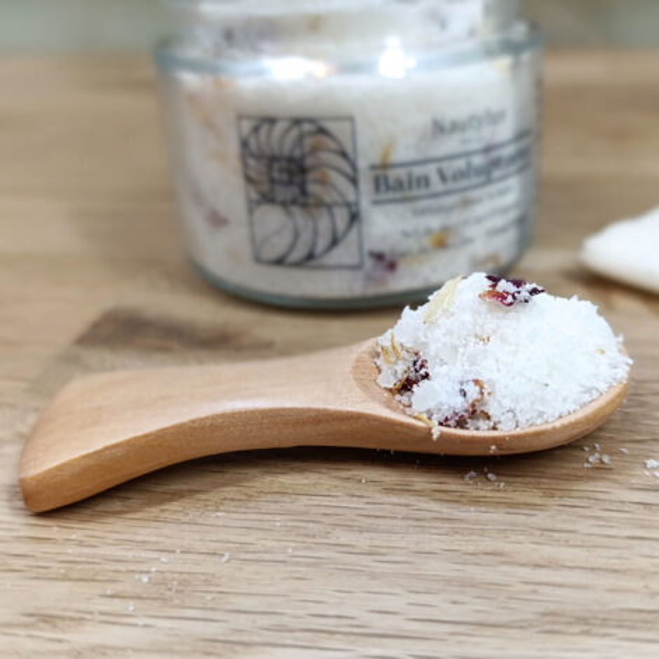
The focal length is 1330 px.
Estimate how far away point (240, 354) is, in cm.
26.7
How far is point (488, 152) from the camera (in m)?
0.268
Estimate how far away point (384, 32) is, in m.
0.258
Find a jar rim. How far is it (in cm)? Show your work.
Pixel: (363, 65)
Edge pixels: (156, 65), (540, 48)
Apparent size = sqrt((540 - 156)**2 + (65 - 48)**2) = 384 px
Real size ~ 7.7 cm
Depth = focal length * real size / apparent size = 1330 * 7.7 / 384 = 26.7 cm
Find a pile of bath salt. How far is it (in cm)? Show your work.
Pixel: (499, 356)
Edge pixels: (376, 359), (623, 354)
Apparent size = sqrt((623 - 376)**2 + (359 - 354)**2) = 247 px
Real size ~ 4.1 cm
Depth = focal length * real size / apparent size = 1330 * 4.1 / 247 = 22.1 cm
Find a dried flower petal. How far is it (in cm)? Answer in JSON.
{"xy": [509, 290], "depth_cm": 22.2}
